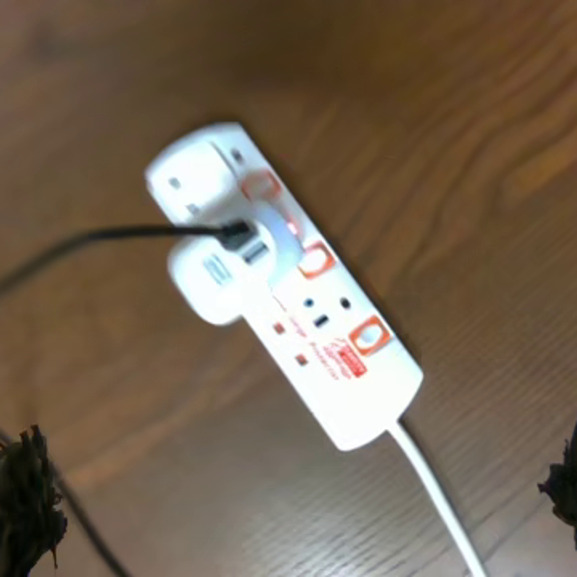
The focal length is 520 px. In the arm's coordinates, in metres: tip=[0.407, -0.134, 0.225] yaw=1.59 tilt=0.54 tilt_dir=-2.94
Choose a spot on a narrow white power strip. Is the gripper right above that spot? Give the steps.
Narrow white power strip: pixel (273, 279)
Spot straight below the gripper: (329, 383)
Offset right in the image ≈ -0.029 m
Offset up in the image ≈ 0.058 m
Image right, in the arm's axes = (cos(yaw), sin(yaw)) = (cos(1.59), sin(1.59)) = (-0.019, 1.000)
Image up, in the arm's axes = (-sin(yaw), cos(yaw)) = (-1.000, -0.019)
Move = offset right · image right + offset up · image up = -0.029 · (-0.019, 1.000) + 0.058 · (-1.000, -0.019) = (-0.057, -0.030) m
Goal = tip + move = (0.407, -0.134) + (-0.057, -0.030) = (0.350, -0.164) m
Distance to move = √((-0.057)² + (-0.030)²) = 0.064 m
Lined up (within 0.02 m)? 0.064 ≥ 0.02, so no
